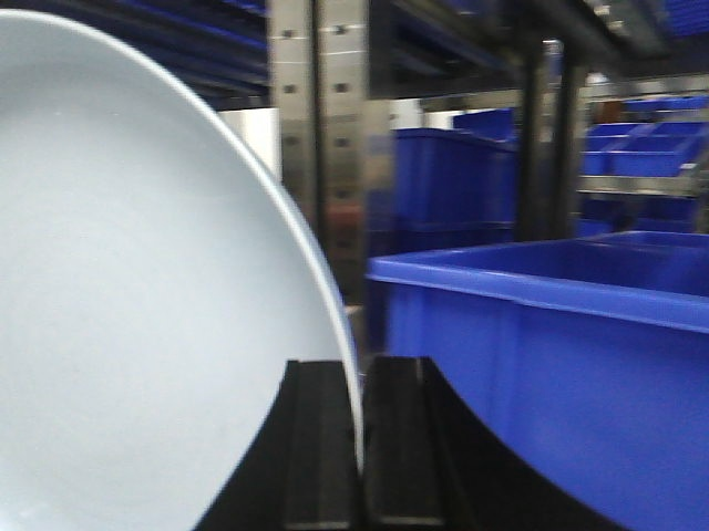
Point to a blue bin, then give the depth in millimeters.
(544, 354), 353 mm
